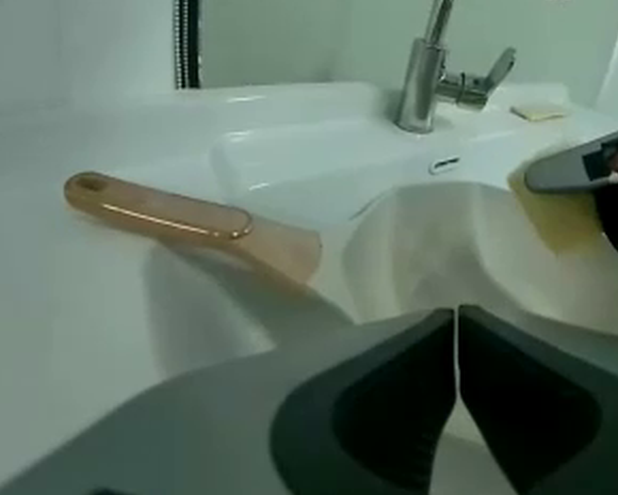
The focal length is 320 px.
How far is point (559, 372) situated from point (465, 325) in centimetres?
3.9

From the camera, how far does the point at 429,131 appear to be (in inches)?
13.68

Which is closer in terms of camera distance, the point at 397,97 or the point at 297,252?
the point at 297,252

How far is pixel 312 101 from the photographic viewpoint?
0.33 metres

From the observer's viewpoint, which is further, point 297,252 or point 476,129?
point 476,129

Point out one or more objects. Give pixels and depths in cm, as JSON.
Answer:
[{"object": "pan", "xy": [414, 242], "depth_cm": 33.4}]

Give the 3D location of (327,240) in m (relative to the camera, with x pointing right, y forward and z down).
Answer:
(0.013, 0.250, -0.005)

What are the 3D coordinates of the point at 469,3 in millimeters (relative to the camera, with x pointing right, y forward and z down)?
(277, 450, -471)

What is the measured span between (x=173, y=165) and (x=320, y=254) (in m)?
0.16

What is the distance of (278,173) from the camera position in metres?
0.28

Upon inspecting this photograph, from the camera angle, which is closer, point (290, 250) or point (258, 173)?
point (290, 250)

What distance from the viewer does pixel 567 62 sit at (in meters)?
0.68

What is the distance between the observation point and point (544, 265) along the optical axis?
316 millimetres

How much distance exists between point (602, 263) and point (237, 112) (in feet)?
1.35

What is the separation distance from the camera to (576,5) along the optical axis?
535 mm

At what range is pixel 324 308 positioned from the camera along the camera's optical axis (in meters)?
0.22

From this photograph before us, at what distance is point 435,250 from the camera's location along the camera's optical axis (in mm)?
345

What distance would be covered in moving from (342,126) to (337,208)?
0.11 m
